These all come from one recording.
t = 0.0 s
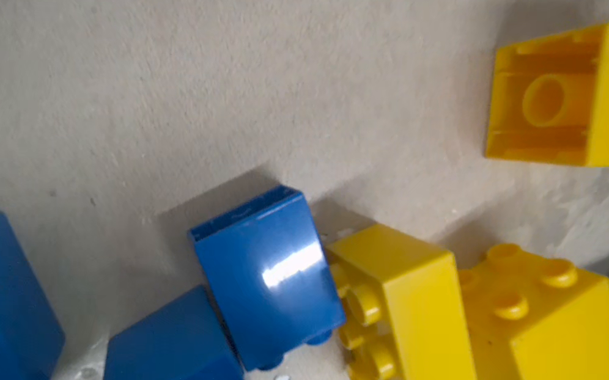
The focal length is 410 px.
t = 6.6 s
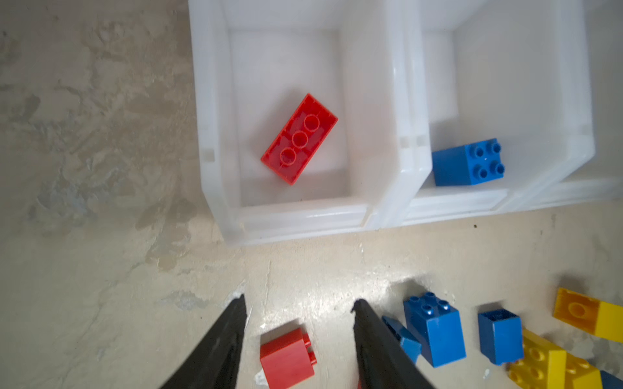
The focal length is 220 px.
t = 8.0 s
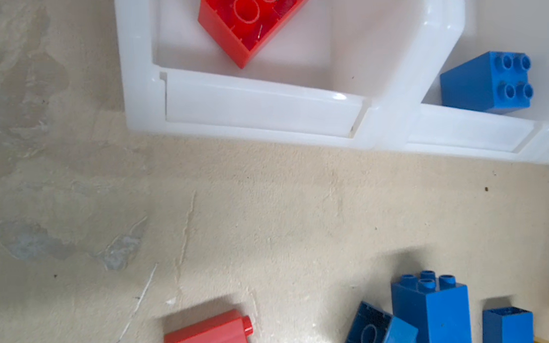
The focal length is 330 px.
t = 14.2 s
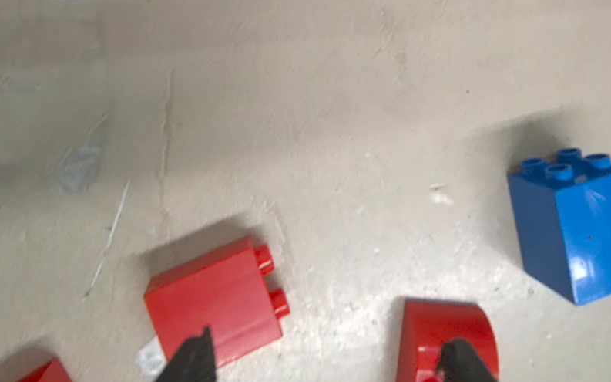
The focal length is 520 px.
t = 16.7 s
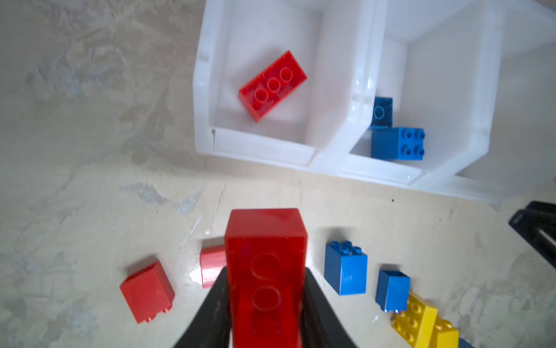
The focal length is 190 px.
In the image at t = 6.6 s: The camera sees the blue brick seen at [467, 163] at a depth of 0.177 metres.
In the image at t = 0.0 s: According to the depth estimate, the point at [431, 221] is 0.140 metres from the camera.
